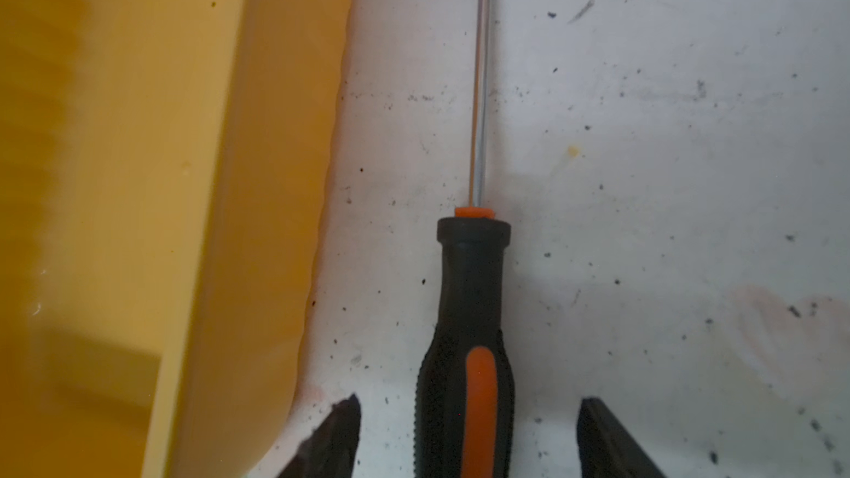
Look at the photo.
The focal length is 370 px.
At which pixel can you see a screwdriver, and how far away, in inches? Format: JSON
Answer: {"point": [469, 375], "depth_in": 3.9}
